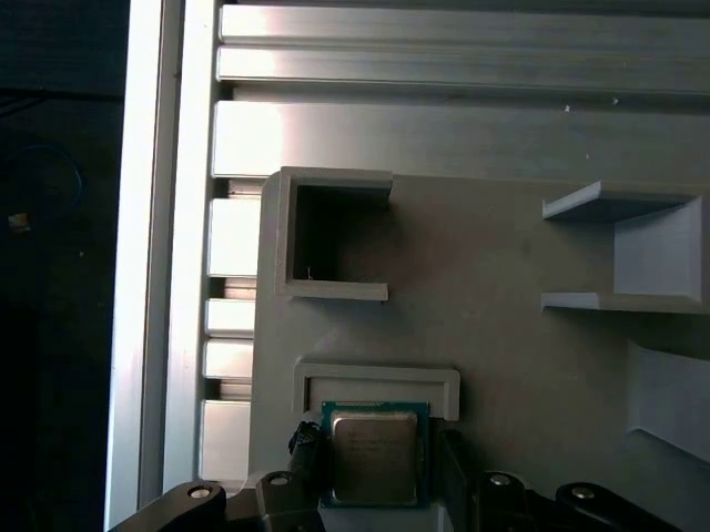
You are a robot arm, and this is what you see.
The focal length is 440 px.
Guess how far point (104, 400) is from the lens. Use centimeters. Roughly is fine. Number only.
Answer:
102
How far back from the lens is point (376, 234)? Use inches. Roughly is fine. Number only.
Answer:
7
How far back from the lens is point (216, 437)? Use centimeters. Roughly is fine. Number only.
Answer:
17
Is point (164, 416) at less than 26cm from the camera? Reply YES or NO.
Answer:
YES.
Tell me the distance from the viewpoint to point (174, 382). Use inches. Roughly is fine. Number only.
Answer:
7
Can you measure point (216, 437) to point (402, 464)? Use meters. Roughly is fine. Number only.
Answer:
0.08
